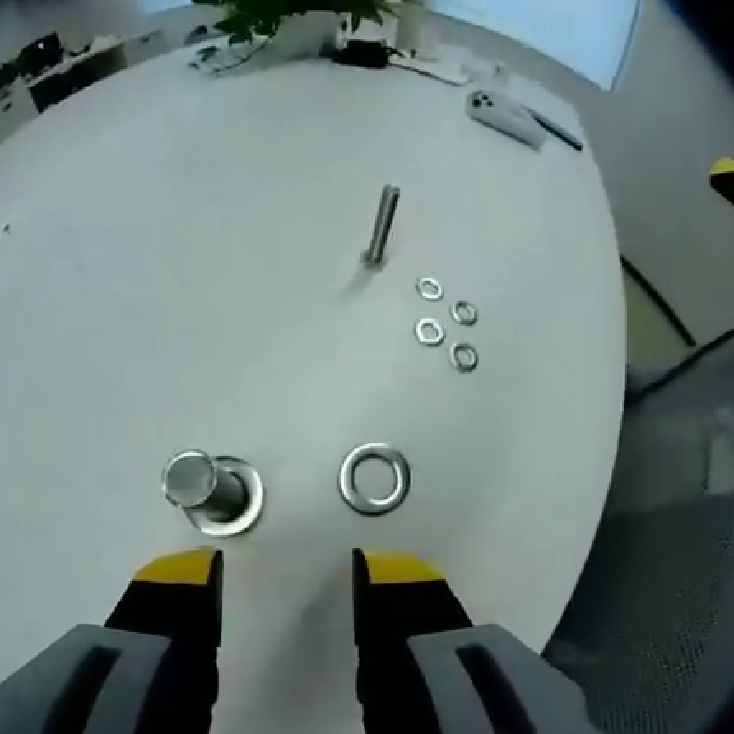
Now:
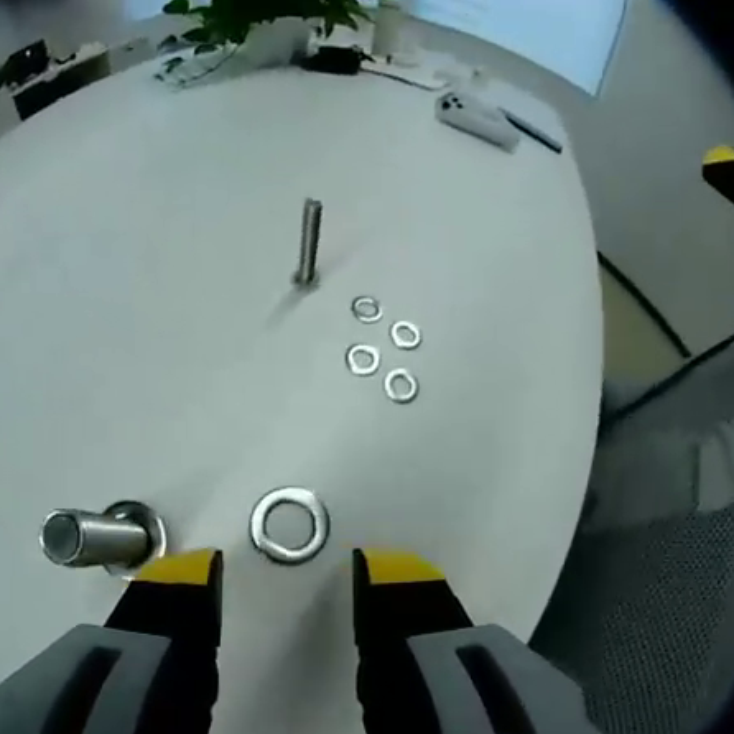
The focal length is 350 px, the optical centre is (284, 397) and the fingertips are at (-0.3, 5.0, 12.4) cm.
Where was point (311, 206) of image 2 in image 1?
[390, 192]
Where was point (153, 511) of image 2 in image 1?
[250, 466]
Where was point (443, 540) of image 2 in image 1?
[494, 505]
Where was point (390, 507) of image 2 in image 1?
[459, 463]
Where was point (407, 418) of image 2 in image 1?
[470, 385]
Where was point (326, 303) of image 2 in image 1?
[393, 281]
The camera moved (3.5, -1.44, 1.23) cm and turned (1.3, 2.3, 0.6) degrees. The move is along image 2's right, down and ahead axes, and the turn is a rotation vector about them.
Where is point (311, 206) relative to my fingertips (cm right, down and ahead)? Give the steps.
In image 1: (390, 192)
Lens distortion: too large to triangulate
Depth: about 15.0 cm
Right of the camera: about 1.3 cm
Down from the camera: about -9.2 cm
Offset = (right, down, depth) - fingertips = (1.3, -9.2, 15.0) - (-0.3, 5.0, 12.4) = (1.6, -14.2, 2.6) cm
Between the fingers? no
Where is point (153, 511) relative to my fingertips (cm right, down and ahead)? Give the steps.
In image 1: (250, 466)
Lens distortion: too large to triangulate
Depth: about 13.4 cm
Right of the camera: about -5.5 cm
Down from the camera: about 4.8 cm
Offset = (right, down, depth) - fingertips = (-5.5, 4.8, 13.4) - (-0.3, 5.0, 12.4) = (-5.2, -0.2, 1.0) cm
Between the fingers? no
